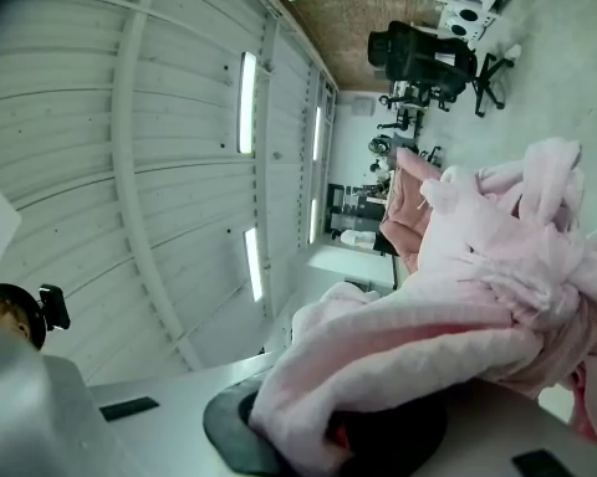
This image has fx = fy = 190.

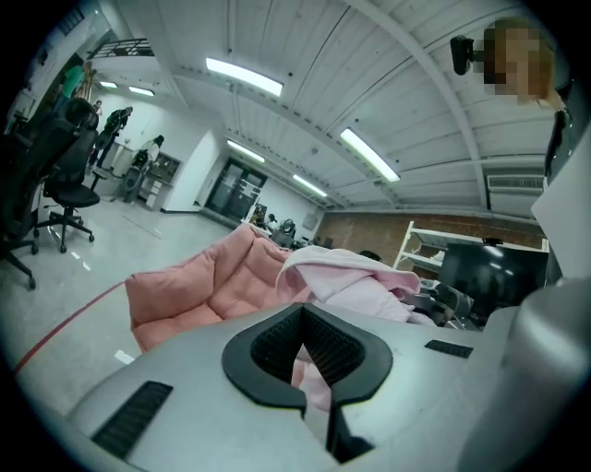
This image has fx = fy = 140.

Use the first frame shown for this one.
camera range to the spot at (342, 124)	5.03 m
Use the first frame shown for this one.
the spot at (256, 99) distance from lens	2.68 m
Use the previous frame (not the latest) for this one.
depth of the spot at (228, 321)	3.05 m
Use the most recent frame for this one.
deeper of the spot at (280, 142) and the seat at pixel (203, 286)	the spot at (280, 142)
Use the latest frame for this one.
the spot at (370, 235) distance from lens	3.61 m
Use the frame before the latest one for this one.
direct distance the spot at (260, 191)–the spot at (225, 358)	3.03 m
